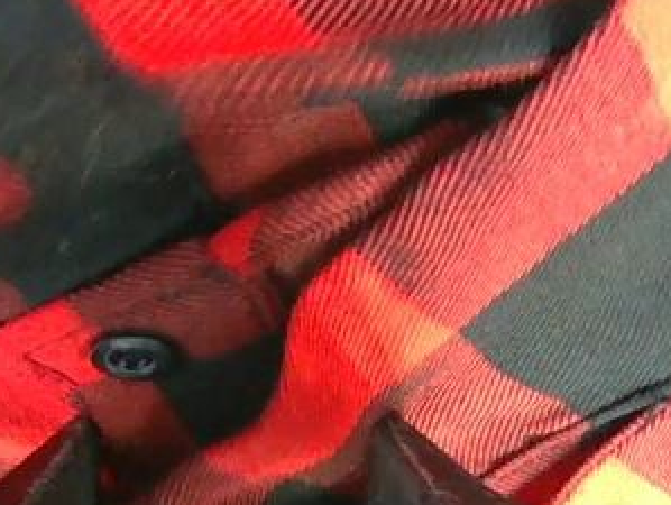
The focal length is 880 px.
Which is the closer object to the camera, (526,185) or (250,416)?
(526,185)

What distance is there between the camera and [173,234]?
0.119 m

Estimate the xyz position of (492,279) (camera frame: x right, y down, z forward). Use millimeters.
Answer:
(21, 4, 123)

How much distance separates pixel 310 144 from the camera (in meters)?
0.115

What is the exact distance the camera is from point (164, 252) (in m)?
0.120

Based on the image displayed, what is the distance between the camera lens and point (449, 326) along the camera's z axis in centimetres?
12.6

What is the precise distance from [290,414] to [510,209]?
4.6 cm

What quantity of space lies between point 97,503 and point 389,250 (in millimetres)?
65

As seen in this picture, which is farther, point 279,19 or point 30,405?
point 30,405

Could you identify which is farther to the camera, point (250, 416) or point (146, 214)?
point (250, 416)

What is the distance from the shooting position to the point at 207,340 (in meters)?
0.129

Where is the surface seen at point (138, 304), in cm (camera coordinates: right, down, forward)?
(-2.8, 0.7, 12.4)

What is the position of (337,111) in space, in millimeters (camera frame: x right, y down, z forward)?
(0, -17, 112)

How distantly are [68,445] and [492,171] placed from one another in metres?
0.069

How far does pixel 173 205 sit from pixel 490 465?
2.70 inches

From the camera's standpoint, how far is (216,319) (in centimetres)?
12.7

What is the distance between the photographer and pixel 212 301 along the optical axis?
12.5cm

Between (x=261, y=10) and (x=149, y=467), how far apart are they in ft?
0.255

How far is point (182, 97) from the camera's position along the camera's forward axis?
0.107m

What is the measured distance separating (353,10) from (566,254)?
0.149 ft

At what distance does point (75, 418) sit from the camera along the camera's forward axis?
0.441 ft
